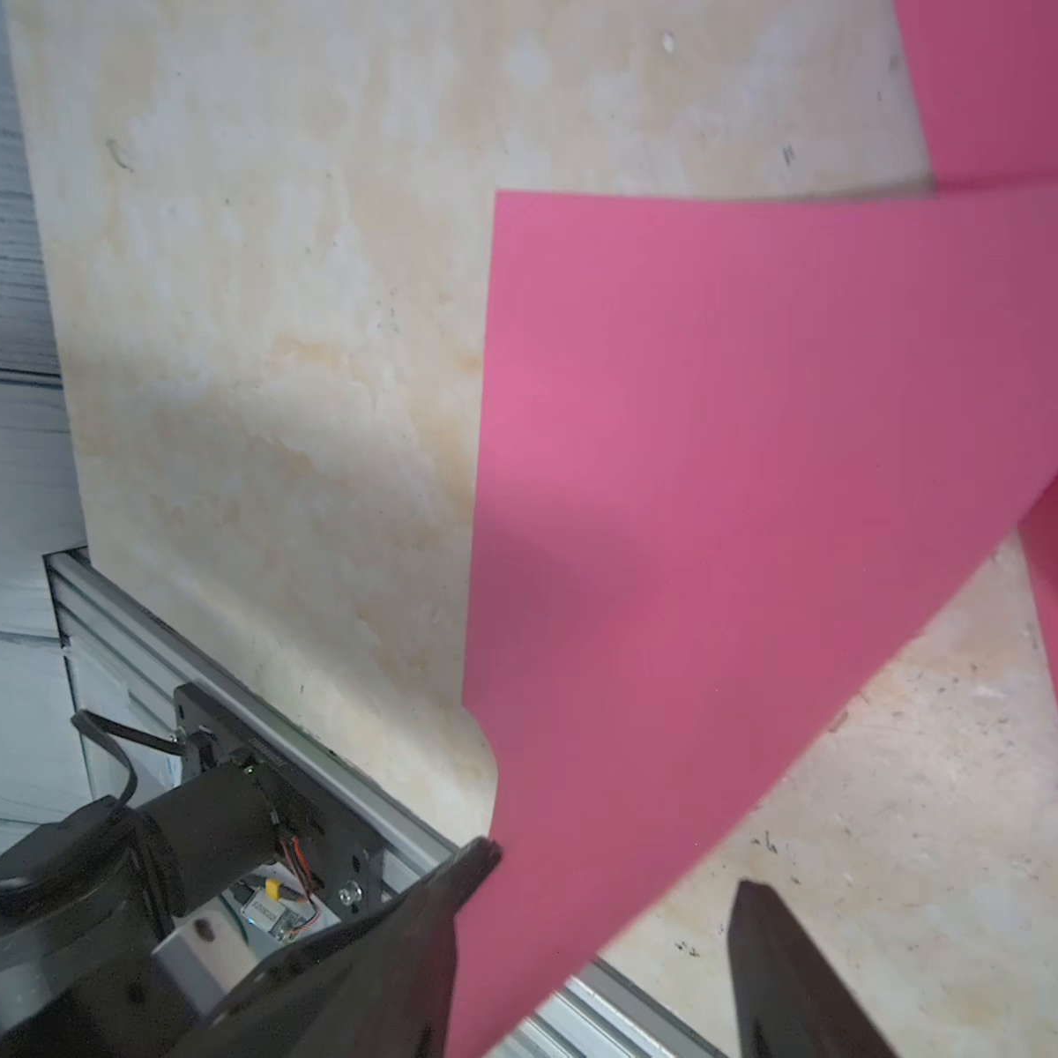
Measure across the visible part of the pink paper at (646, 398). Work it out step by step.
Actual span ≈ 16.8 cm
Edge pixels: (492, 260), (910, 636)
Apparent span = √((910 - 492)² + (636 - 260)²) = 562 px
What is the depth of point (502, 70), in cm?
18.1
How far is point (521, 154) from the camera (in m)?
0.184
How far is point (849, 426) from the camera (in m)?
0.153
